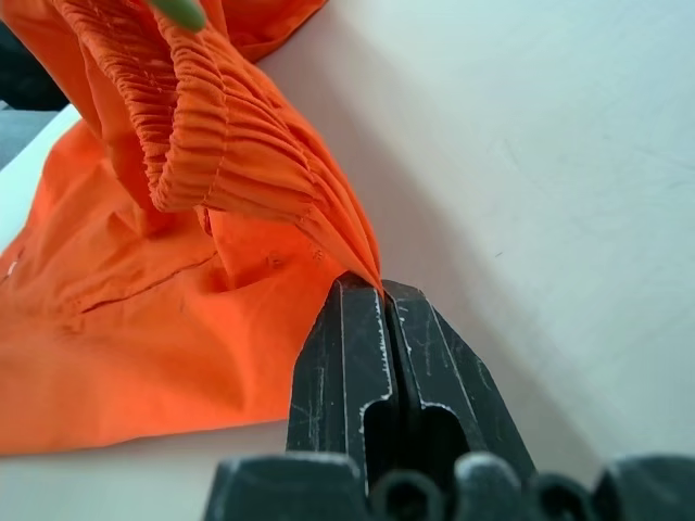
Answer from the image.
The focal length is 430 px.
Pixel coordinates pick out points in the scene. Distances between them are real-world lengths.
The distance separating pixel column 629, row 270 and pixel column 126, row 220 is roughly 0.225 metres.
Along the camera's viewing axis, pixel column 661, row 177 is 0.108 metres out.
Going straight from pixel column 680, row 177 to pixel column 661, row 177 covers 0.004 metres.
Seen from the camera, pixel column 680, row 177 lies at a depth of 0.106 metres.
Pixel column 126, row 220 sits 0.229 metres from the camera.
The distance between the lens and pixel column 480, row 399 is 0.060 metres.
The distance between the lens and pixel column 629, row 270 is 0.100 metres.
